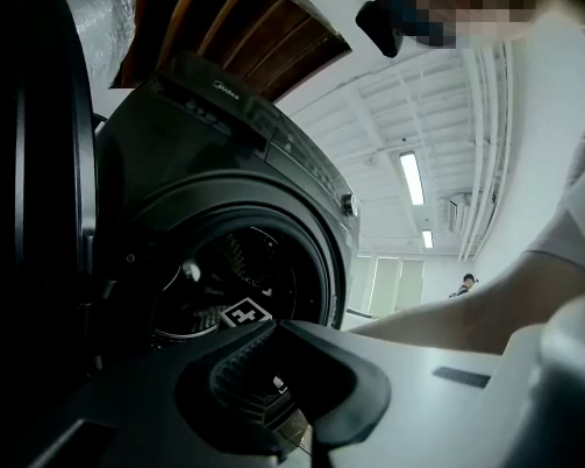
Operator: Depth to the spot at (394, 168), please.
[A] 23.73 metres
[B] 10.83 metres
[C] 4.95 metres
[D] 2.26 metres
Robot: [D] 2.26 metres
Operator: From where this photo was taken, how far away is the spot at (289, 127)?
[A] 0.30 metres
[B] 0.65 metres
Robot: [A] 0.30 metres
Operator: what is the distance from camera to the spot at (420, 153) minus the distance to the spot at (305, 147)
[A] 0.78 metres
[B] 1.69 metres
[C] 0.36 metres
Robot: [B] 1.69 metres
